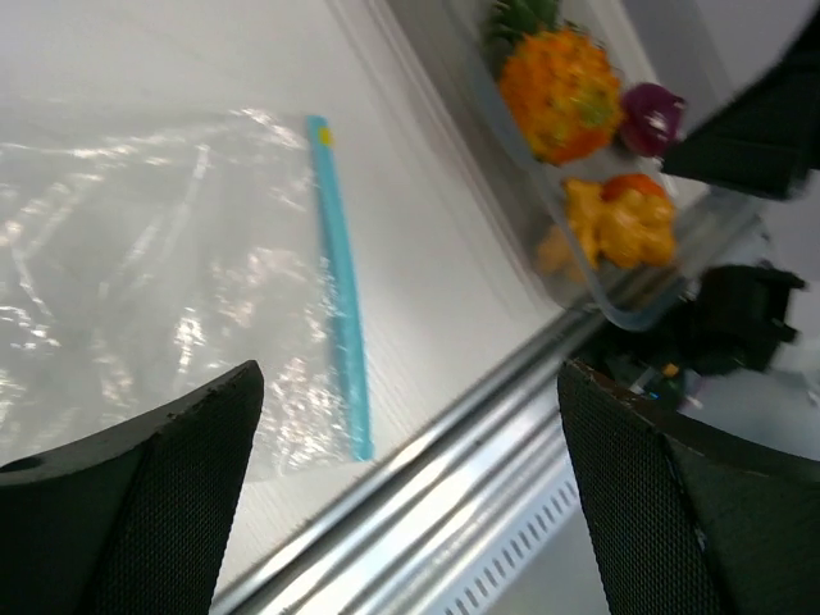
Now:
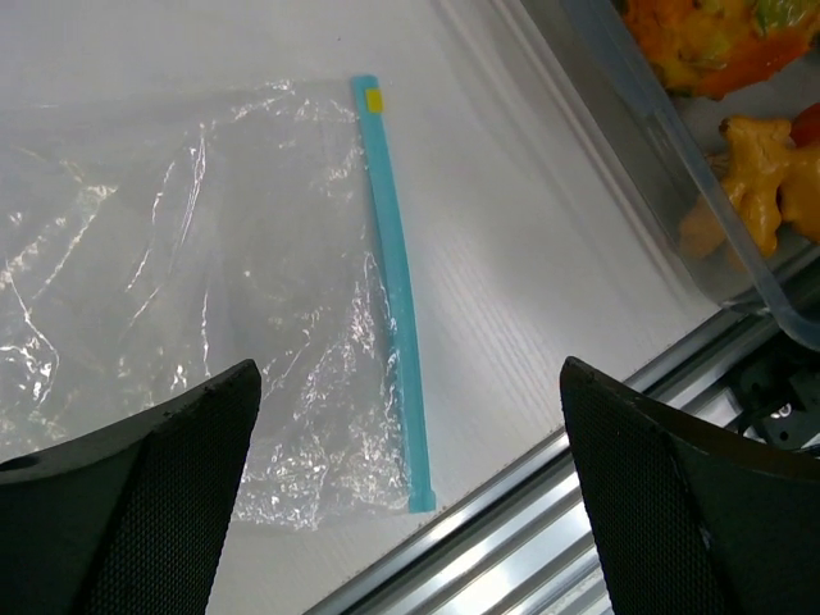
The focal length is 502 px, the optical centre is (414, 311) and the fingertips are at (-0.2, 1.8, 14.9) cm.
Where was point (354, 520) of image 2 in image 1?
[310, 469]
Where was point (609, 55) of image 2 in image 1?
[499, 128]
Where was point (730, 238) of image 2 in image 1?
[576, 258]
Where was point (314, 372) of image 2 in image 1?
[275, 348]
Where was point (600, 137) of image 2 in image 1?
[483, 184]
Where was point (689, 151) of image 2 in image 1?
[549, 199]
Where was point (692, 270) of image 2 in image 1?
[544, 282]
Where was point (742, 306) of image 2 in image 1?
[579, 307]
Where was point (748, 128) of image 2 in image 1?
[579, 187]
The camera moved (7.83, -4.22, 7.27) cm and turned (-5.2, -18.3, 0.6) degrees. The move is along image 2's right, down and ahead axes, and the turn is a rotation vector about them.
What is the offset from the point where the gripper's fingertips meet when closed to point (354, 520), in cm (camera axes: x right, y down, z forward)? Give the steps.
Same point in image 1: (310, 469)
Lens distortion: small
Without the rotation = (310, 469) rotated by (5.2, 18.3, -0.6) degrees = (474, 418)
Shift in x = 474 - 354 = 120 px
Pixels from centre = 474 - 414 = 60 px
Depth = (focal length * move right - pixels from centre * move ahead) / shift = (502 * 7.83 - 60 * 7.27) / 120 = (3930.66 - 436.2) / 120 = 3494.46 / 120 = 29.1 cm
Right of the camera = (x - centre x) * depth / focal length = (354 - 414) * 29.1 / 502 = -3.5 cm
Down from the camera = (y - centre y) * depth / focal length = (520 - 311) * 29.1 / 502 = 12.1 cm
From the fingertips = (right, down, depth) - fingertips = (-3.5, 12.1, 29.1) - (-0.2, 1.8, 14.9) = (-3.3, 10.3, 14.2) cm
Would the fingertips close on that exact spot? no
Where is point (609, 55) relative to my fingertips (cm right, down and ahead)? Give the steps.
Same point in image 1: (499, 128)
Lens distortion: small
Without the rotation = (499, 128) rotated by (5.2, 18.3, -0.6) degrees = (685, 47)
Shift in x = 685 - 609 = 76 px
Pixels from centre = 685 - 414 = 271 px
Depth = (focal length * move right - pixels from centre * move ahead) / shift = (502 * 7.83 - 271 * 7.27) / 76 = (3930.66 - 1970.17) / 76 = 1960.49 / 76 = 25.8 cm
Right of the camera ≈ 10.1 cm
Down from the camera ≈ -13.3 cm
From the fingertips = (right, down, depth) - fingertips = (10.1, -13.3, 25.8) - (-0.2, 1.8, 14.9) = (10.3, -15.1, 10.9) cm
Would the fingertips close on that exact spot? no
